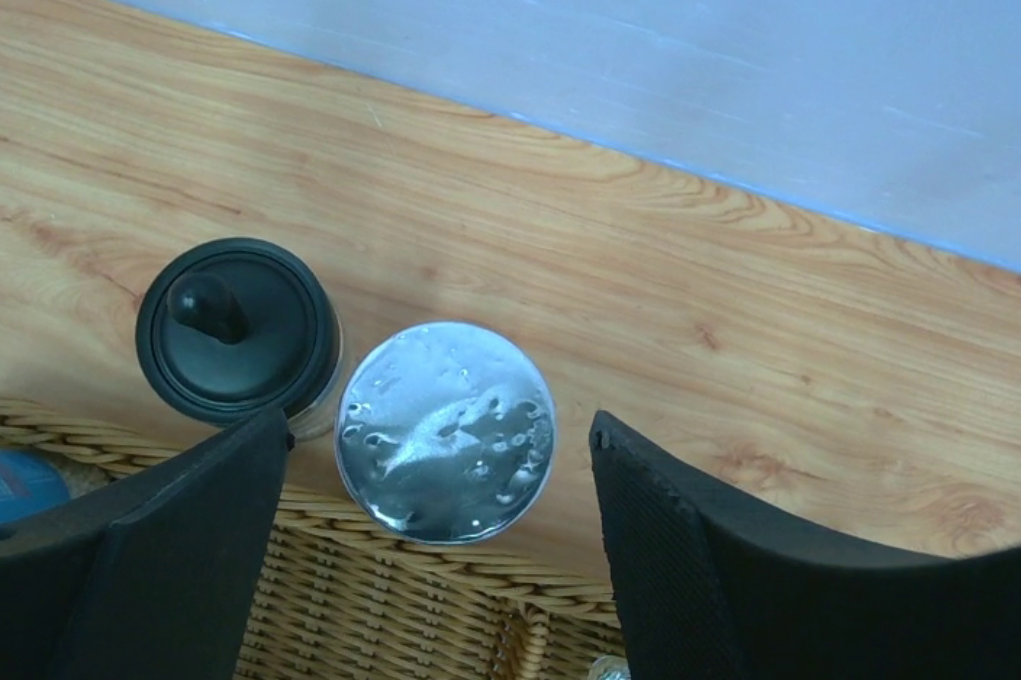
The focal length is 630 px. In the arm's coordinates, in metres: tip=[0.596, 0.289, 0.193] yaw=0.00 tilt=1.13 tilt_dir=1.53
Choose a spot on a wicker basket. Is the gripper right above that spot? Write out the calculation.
Wicker basket: pixel (387, 615)
Spot straight below the gripper: (430, 430)
Error right in the image ≈ -0.014 m
Error up in the image ≈ -0.066 m
Image right, in the arm's axes = (cos(yaw), sin(yaw)) = (cos(0.00), sin(0.00)) = (1.000, 0.000)
Image up, in the arm's axes = (-sin(yaw), cos(yaw)) = (0.000, 1.000)
Move = error right × image right + error up × image up = -0.014 × (1.000, 0.000) + (-0.066) × (0.000, 1.000) = (-0.014, -0.066) m
Goal = tip + move = (0.596, 0.289) + (-0.014, -0.066) = (0.582, 0.223) m
Distance to move = √((-0.014)² + (-0.066)²) = 0.067 m
Lined up (within 0.02 m)? 0.067 ≥ 0.02, so no
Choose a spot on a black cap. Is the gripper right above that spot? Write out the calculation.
Black cap: pixel (238, 326)
Spot straight below the gripper: (430, 430)
Error right in the image ≈ -0.056 m
Error up in the image ≈ 0.033 m
Image right, in the arm's axes = (cos(yaw), sin(yaw)) = (cos(0.00), sin(0.00)) = (1.000, 0.000)
Image up, in the arm's axes = (-sin(yaw), cos(yaw)) = (0.000, 1.000)
Move = error right × image right + error up × image up = -0.056 × (1.000, 0.000) + 0.033 × (0.000, 1.000) = (-0.056, 0.033) m
Goal = tip + move = (0.596, 0.289) + (-0.056, 0.033) = (0.540, 0.322) m
Distance to move = √((-0.056)² + 0.033²) = 0.065 m
Lined up (within 0.02 m)? 0.065 ≥ 0.02, so no
